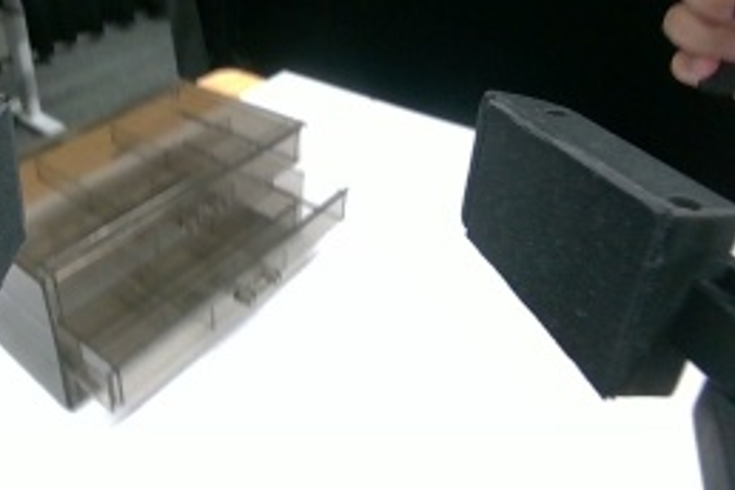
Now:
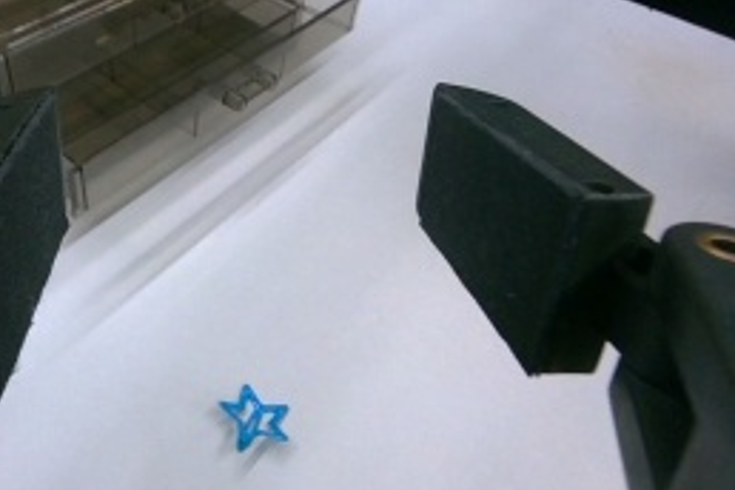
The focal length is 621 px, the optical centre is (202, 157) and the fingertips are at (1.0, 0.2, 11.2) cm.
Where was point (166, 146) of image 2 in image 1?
[188, 339]
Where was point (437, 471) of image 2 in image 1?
out of view
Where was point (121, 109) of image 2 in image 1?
[149, 306]
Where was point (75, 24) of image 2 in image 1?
[110, 247]
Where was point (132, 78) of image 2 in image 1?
[156, 276]
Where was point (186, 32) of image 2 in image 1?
[202, 234]
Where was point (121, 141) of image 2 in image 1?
[152, 340]
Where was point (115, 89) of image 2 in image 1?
[143, 287]
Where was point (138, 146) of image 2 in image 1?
[165, 339]
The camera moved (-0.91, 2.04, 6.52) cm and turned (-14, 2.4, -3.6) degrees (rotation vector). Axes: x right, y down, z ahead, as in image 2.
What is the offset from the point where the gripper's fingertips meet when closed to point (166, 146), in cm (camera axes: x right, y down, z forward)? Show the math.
Same point in image 1: (188, 339)
Lens distortion: small
Corrected for the turn = (188, 339) rotated by (14, -2.4, 3.6) degrees = (157, 181)
Disparity in y = 181 - 146 = 35 px
Pixels from centre = 181 - 157 = 24 px
Depth = (focal length × move down - pixels from centre × move ahead) / disparity = (621 × 2.04 - 24 × 6.52) / 35 = (1266.84 - 156.48) / 35 = 1110.36 / 35 = 31.7 cm
Right of the camera = (x - centre x) × depth / focal length = (166 - 202) × 31.7 / 621 = -1.8 cm
Down from the camera = (y - centre y) × depth / focal length = (146 - 157) × 31.7 / 621 = -0.6 cm
From the fingertips = (right, down, depth) - fingertips = (-1.8, -0.6, 31.7) - (1.0, 0.2, 11.2) = (-2.8, -0.8, 20.5) cm
Between the fingers? no
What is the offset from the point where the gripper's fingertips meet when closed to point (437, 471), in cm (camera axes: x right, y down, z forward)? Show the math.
Same point in image 1: out of view, so can't triangulate
Depth ≈ 24.2 cm
Right of the camera ≈ 9.2 cm
Down from the camera ≈ 12.4 cm
From the fingertips = (right, down, depth) - fingertips = (9.2, 12.4, 24.2) - (1.0, 0.2, 11.2) = (8.2, 12.2, 13.0) cm
Between the fingers? no
